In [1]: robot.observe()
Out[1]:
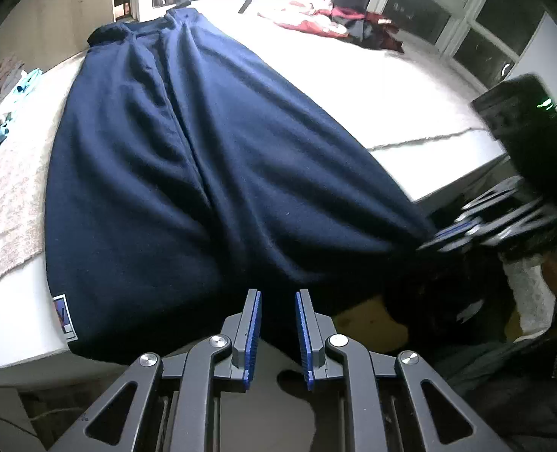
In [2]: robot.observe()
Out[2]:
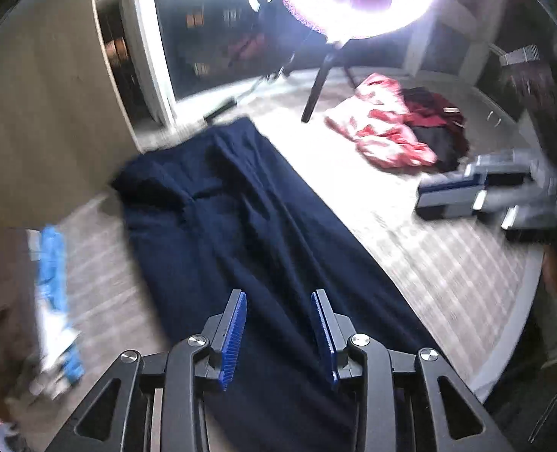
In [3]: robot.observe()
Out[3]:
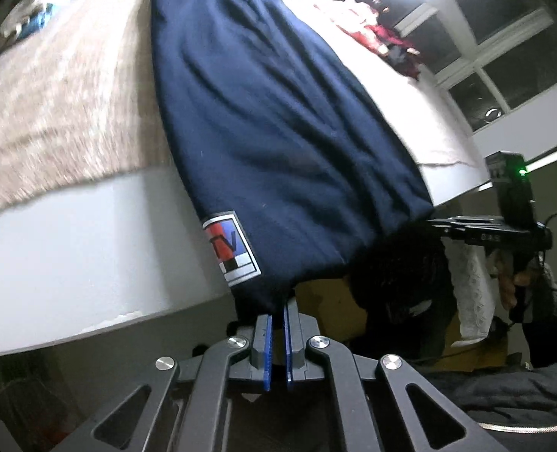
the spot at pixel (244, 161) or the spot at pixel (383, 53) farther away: spot at pixel (383, 53)
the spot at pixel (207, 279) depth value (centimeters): 12
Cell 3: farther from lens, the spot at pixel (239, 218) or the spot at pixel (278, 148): spot at pixel (278, 148)
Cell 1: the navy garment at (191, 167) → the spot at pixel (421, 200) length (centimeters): 18
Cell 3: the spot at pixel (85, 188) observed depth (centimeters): 10
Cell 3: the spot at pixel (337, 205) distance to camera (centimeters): 16
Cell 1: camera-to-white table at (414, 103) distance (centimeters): 25
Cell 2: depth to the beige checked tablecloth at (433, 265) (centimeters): 26
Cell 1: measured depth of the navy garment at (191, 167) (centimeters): 13
